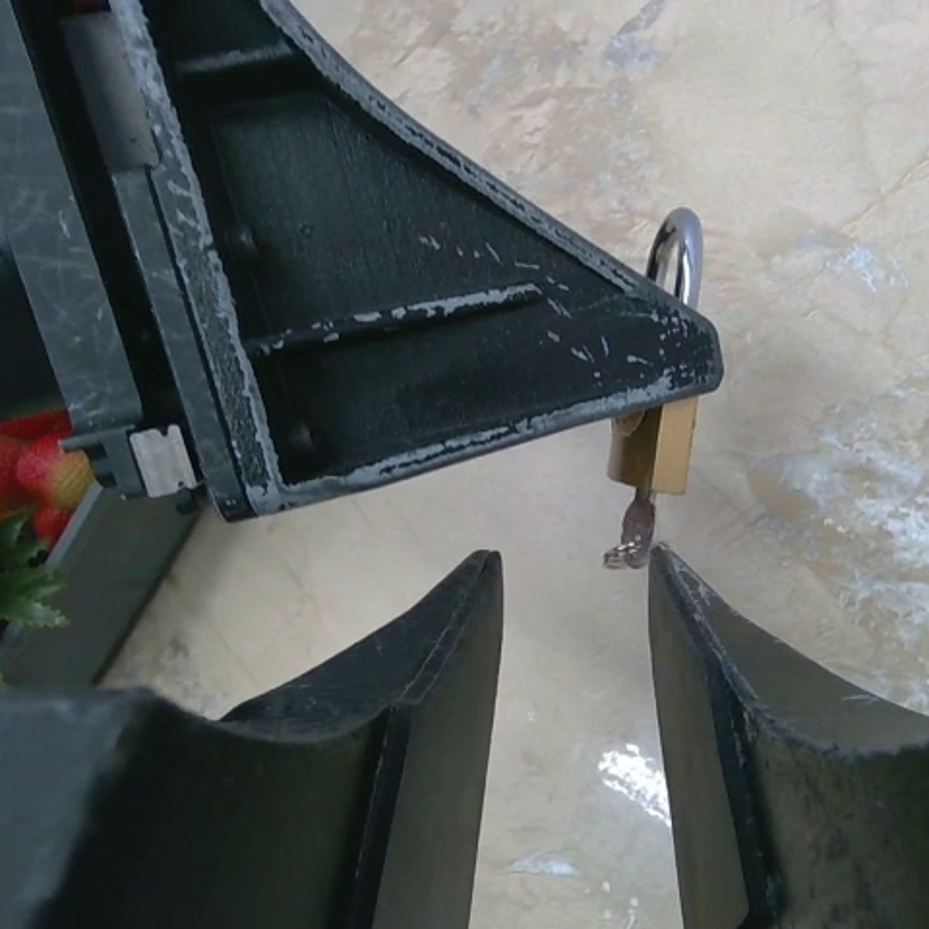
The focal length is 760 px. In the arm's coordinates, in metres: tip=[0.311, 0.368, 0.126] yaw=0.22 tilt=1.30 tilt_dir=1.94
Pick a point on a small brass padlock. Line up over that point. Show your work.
Small brass padlock: at (651, 444)
Where the gripper would land: (742, 648)
Gap right in the picture ≈ 0.020 m (as if seen from straight overhead; perspective puts the point's pixel left of the landing spot)
Gap up in the picture ≈ 0.019 m
Picture right, in the arm's axes = (cos(yaw), sin(yaw)) = (cos(0.22), sin(0.22)) = (0.976, 0.218)
Picture up, in the arm's axes = (-sin(yaw), cos(yaw)) = (-0.218, 0.976)
Move = gap right · picture right + gap up · picture up = 0.020 · (0.976, 0.218) + 0.019 · (-0.218, 0.976) = (0.015, 0.023) m
Goal = tip + move = (0.311, 0.368) + (0.015, 0.023) = (0.326, 0.391) m
Length of the move = √(0.015² + 0.023²) = 0.027 m
Lined up before the move (within 0.02 m)? 0.027 ≥ 0.02, so no
